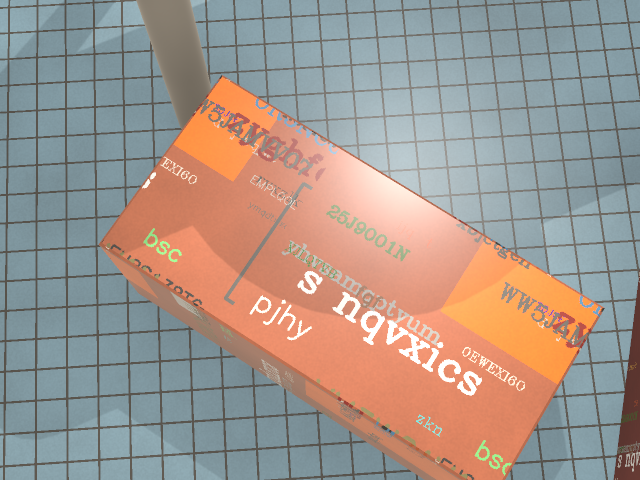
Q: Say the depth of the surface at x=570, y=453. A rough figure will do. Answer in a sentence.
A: The surface at x=570, y=453 appears at a camera distance of 35 cm.
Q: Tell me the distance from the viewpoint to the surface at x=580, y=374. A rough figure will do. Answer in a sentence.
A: Judging by eye, the surface at x=580, y=374 is 36 cm from the camera.
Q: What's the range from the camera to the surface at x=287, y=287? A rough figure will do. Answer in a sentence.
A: The estimated depth of the surface at x=287, y=287 from the camera is 29 cm.
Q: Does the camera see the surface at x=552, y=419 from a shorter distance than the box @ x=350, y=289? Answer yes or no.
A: no
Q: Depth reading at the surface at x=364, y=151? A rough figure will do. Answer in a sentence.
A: Looking through the camera, the surface at x=364, y=151 is about 38 cm away.
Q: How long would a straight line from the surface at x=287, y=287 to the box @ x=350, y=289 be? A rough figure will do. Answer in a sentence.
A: Measured in 3D, the distance from the surface at x=287, y=287 to the box @ x=350, y=289 is 2 cm.
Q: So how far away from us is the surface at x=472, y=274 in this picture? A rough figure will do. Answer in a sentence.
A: The estimated depth of the surface at x=472, y=274 from the camera is 29 cm.
